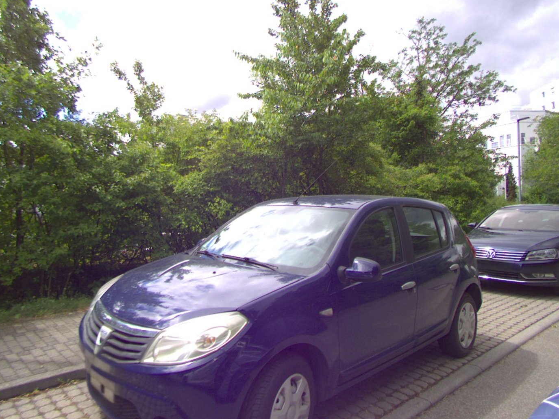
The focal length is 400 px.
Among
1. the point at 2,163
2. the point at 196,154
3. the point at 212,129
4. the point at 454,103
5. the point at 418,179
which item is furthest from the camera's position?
the point at 454,103

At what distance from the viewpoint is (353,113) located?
350 inches

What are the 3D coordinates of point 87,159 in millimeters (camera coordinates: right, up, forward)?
(-3263, 819, 6519)

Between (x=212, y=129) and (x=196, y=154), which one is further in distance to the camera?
(x=212, y=129)

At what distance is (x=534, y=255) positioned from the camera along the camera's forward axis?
6.97 m

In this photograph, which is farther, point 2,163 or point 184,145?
point 184,145

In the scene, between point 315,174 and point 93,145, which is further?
point 315,174

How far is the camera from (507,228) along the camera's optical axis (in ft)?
25.8

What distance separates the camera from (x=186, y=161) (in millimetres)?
10010

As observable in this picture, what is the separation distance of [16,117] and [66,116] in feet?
5.57

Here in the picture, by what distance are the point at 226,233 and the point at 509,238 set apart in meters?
5.47

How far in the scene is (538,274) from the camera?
683cm

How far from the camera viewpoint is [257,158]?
9626 mm

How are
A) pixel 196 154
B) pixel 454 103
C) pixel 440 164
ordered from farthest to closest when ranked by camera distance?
1. pixel 454 103
2. pixel 440 164
3. pixel 196 154

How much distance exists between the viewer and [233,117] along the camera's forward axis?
28.3 feet

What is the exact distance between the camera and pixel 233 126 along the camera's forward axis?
310 inches

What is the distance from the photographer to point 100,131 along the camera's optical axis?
7.64 metres

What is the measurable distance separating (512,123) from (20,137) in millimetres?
54674

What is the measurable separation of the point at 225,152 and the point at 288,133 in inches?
70.2

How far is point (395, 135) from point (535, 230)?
11469mm

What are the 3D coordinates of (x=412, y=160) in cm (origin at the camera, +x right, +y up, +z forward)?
(571, 206, 1830)

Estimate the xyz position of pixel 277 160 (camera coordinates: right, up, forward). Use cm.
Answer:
(-6, 115, 989)

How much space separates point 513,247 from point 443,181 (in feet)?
31.1
